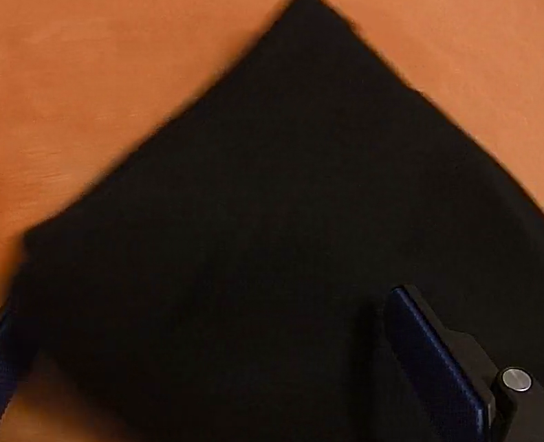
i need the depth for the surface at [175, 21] 17.4 centimeters.
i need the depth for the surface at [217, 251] 13.2 centimeters.
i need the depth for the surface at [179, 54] 16.7 centimeters.
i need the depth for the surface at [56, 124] 12.9 centimeters.
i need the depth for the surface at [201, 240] 13.1 centimeters.
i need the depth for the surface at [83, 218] 12.0 centimeters.
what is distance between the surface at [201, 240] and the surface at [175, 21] 10.7 centimeters.
